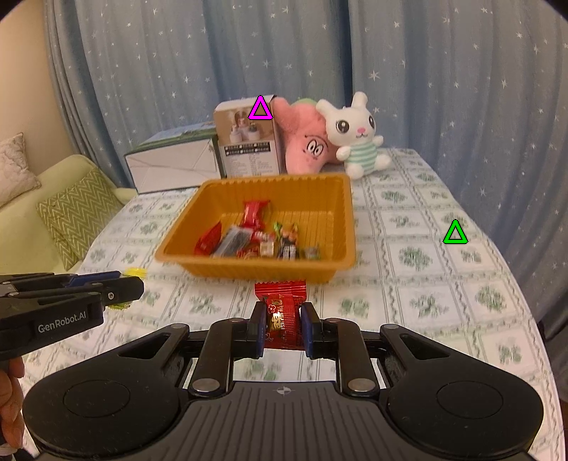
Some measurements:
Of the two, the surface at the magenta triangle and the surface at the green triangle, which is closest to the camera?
the surface at the green triangle

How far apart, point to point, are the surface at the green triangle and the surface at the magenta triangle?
roughly 45.4 cm

